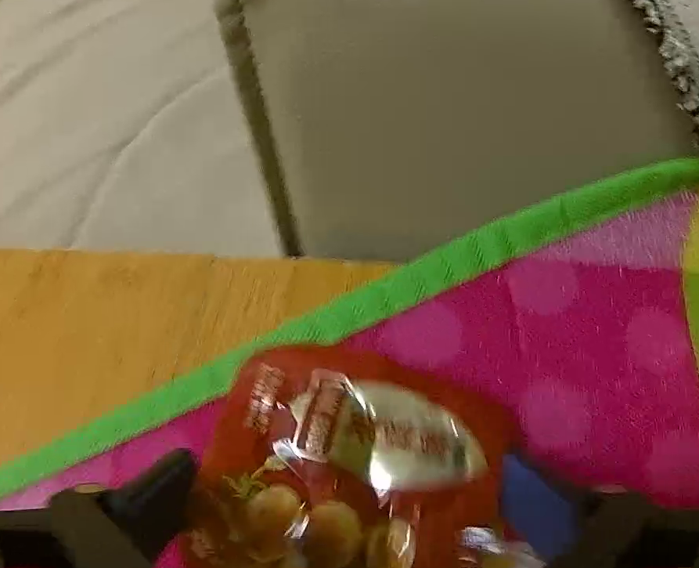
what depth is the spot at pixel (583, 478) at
5.9 in.
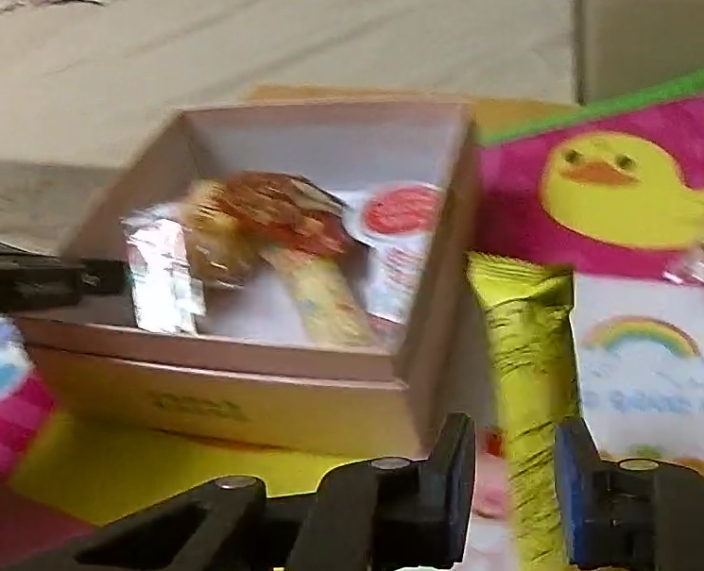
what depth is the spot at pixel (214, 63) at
33.9 in.
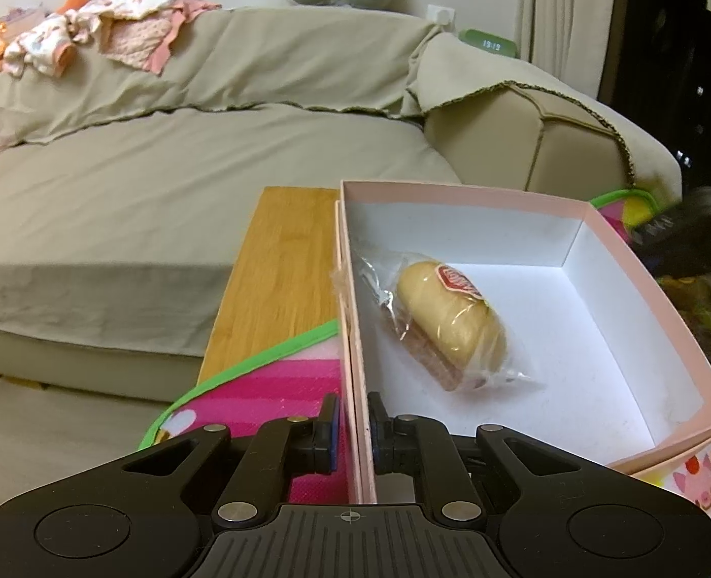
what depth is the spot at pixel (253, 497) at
2.4 in.
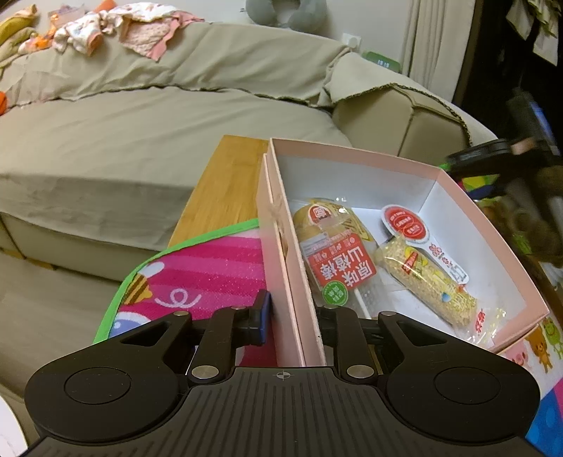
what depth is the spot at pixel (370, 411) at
1.8 in.
